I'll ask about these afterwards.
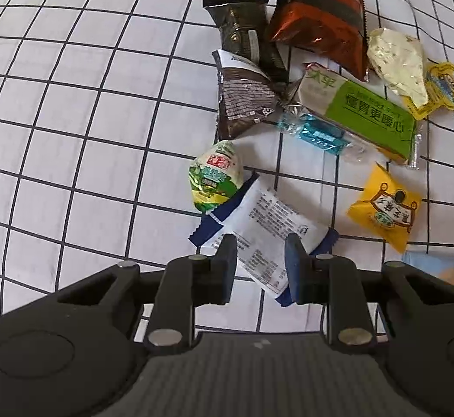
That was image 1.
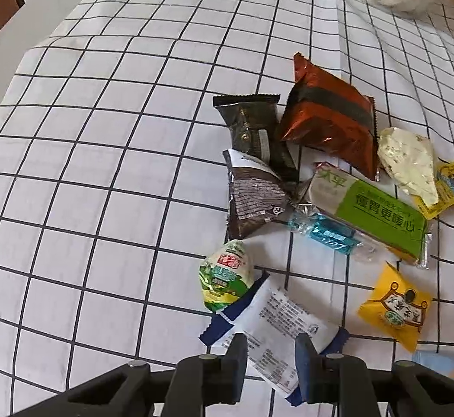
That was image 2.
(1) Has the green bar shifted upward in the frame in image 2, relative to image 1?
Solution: no
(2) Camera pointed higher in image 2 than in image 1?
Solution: yes
